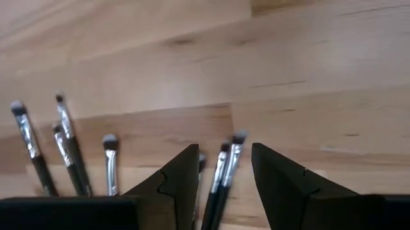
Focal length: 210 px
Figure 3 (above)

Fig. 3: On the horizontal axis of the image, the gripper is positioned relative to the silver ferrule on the right.
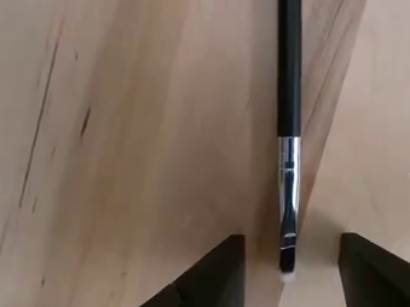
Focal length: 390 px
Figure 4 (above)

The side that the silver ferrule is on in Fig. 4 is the right.
